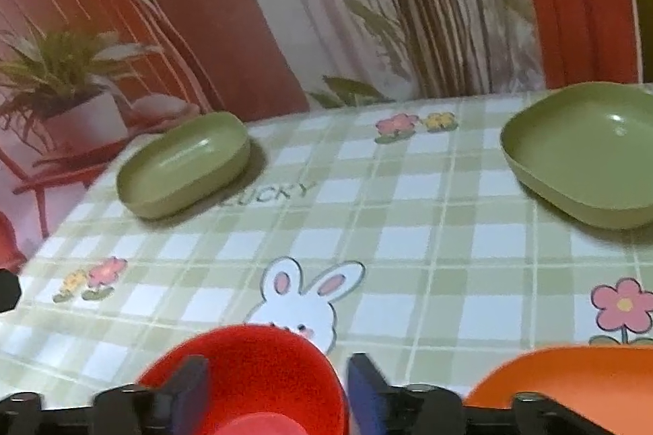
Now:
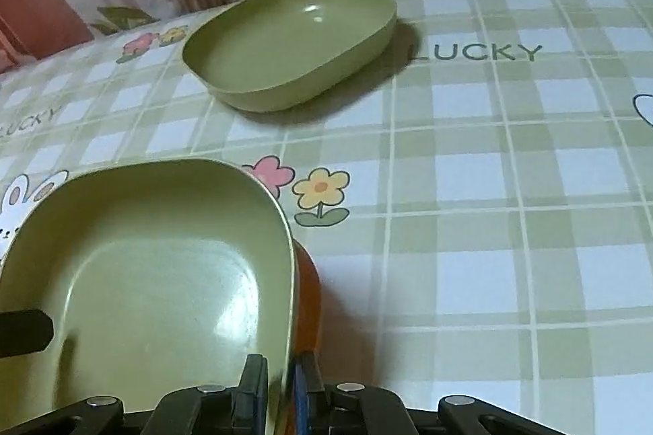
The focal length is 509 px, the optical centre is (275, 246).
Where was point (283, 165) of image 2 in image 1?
[644, 289]
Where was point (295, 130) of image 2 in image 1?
[641, 251]
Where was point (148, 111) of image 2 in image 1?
[453, 206]
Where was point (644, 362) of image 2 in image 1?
out of view
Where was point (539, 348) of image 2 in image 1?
out of view
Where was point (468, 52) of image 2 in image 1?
out of view
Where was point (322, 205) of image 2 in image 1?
out of view
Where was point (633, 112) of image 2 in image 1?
out of view
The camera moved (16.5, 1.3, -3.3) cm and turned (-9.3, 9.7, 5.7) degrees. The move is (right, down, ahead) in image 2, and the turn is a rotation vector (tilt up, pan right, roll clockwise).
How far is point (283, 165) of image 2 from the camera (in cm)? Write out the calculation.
In image 1: (644, 289)
Lens distortion: too large to triangulate
Depth ≈ 29.9 cm
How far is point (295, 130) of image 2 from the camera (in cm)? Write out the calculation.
In image 1: (641, 251)
Lens distortion: too large to triangulate
Depth ≈ 31.5 cm
